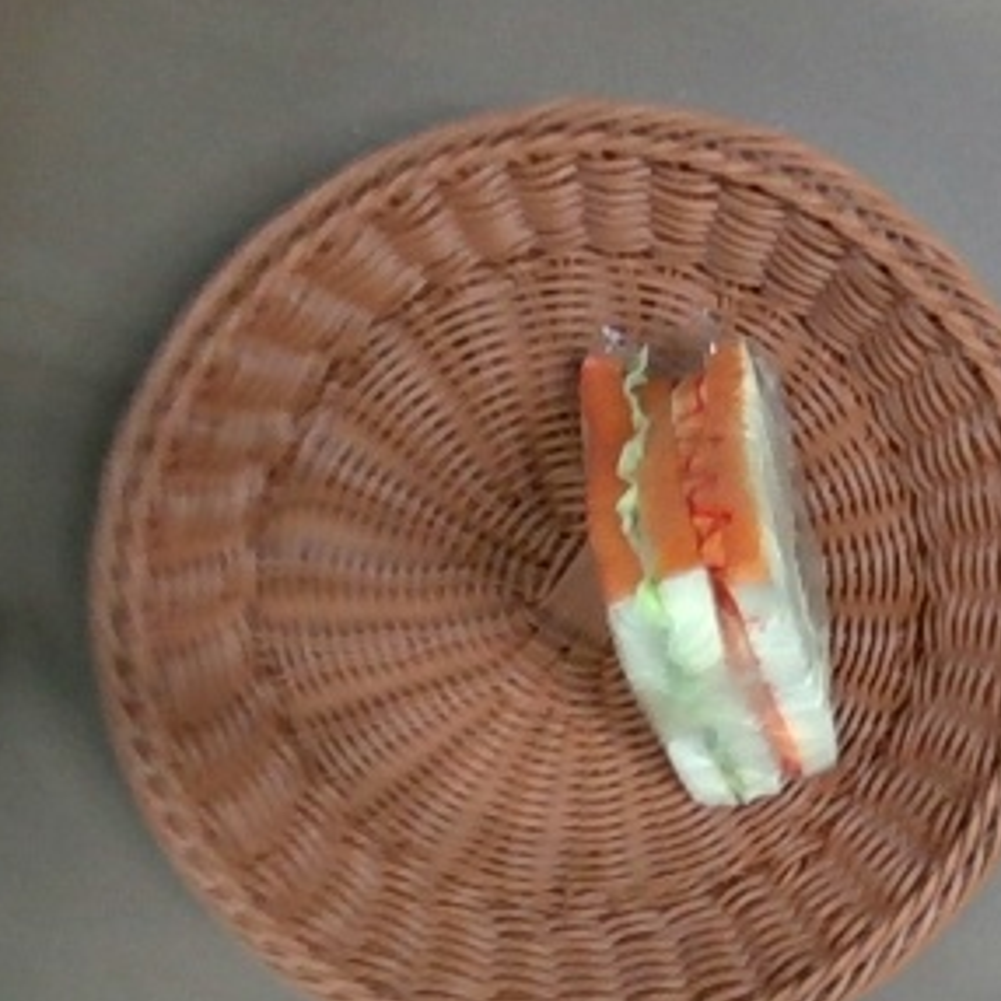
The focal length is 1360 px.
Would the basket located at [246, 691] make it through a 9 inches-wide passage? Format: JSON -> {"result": false}
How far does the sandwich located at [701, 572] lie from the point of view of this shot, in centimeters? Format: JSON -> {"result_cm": 32.3}
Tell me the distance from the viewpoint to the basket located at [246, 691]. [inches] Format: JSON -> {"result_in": 16.9}
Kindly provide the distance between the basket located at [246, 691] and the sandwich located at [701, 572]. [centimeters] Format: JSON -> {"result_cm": 18.0}
